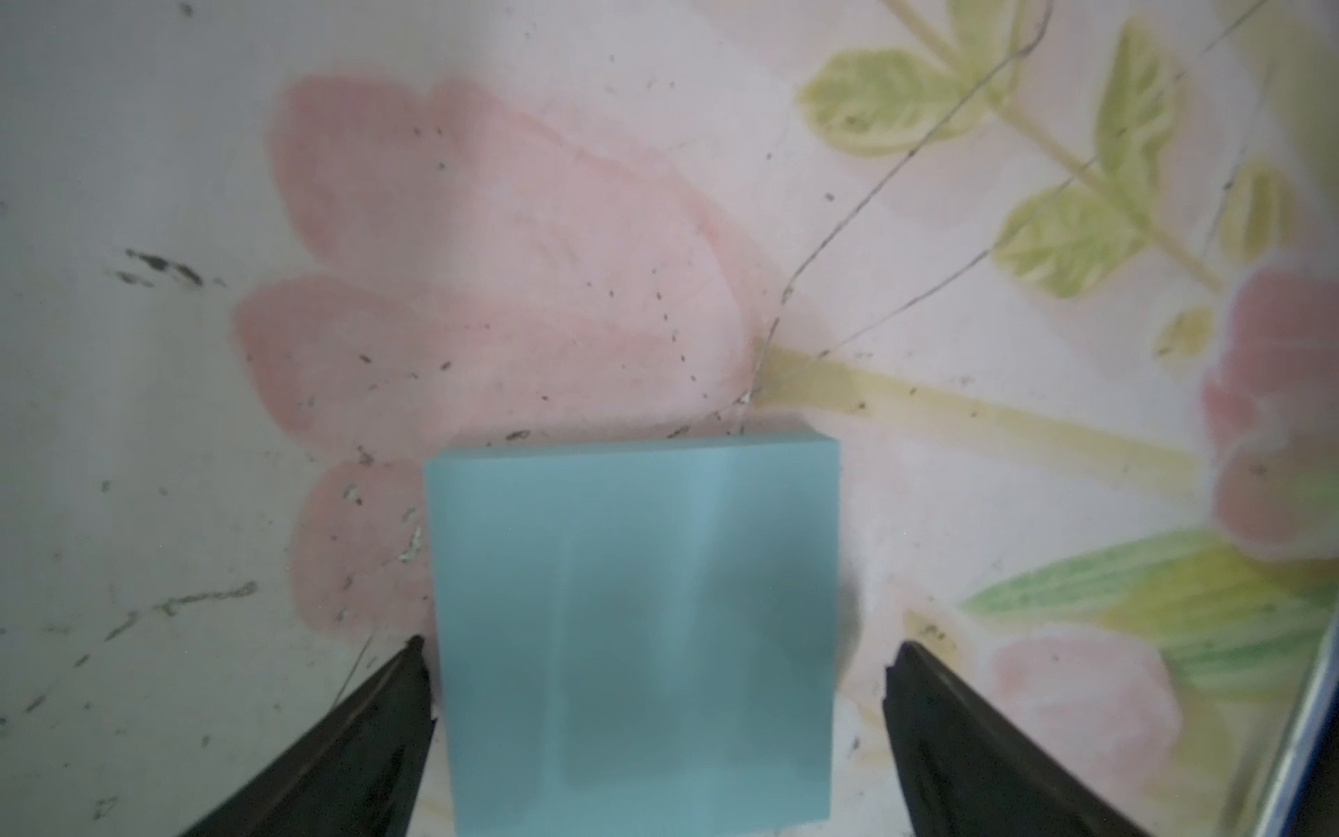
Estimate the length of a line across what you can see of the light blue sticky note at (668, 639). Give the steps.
True size: about 7.6 cm
Opposite edges: (440, 649), (836, 632)
Size in pixels = sqrt((836 - 440)^2 + (649 - 632)^2) = 396 px
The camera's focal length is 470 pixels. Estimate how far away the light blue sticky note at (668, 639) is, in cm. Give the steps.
Distance = focal length * true size / size in pixels = 470 * 7.6 / 396 = 9.0 cm
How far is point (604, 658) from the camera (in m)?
0.090
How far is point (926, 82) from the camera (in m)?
0.094
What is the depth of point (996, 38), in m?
0.094
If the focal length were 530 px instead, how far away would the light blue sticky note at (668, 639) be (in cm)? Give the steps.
Distance = focal length * true size / size in pixels = 530 * 7.6 / 396 = 10.2 cm
